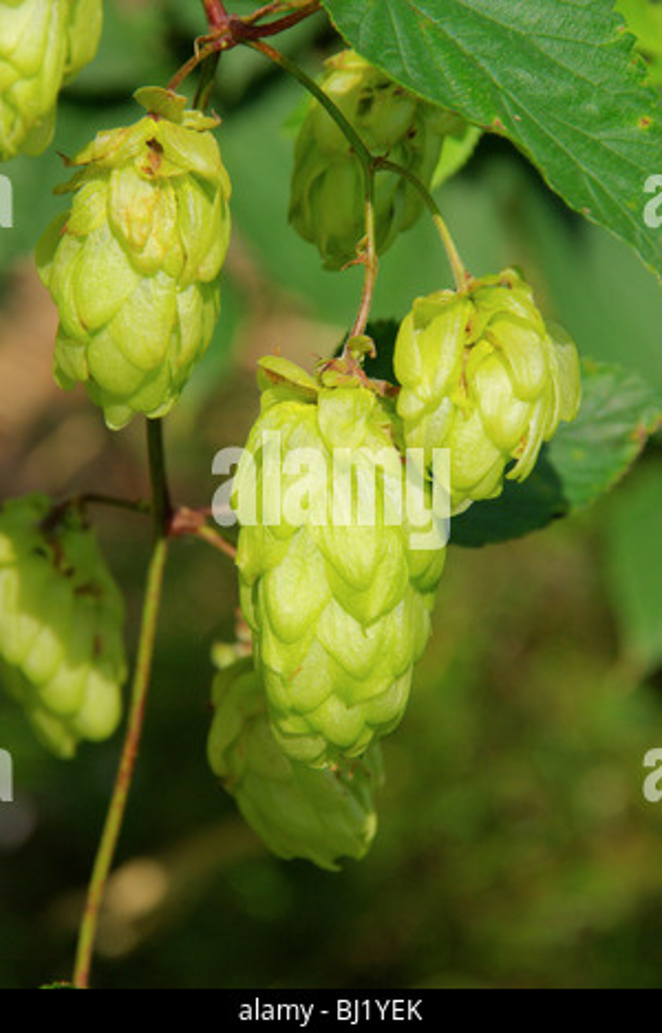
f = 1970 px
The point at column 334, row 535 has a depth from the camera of 0.188 m.
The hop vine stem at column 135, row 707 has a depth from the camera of 0.240 m.
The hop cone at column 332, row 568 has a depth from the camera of 0.189 m.
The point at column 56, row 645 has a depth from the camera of 0.248 m.
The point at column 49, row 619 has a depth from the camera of 0.248 m.
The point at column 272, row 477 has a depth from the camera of 0.189 m.
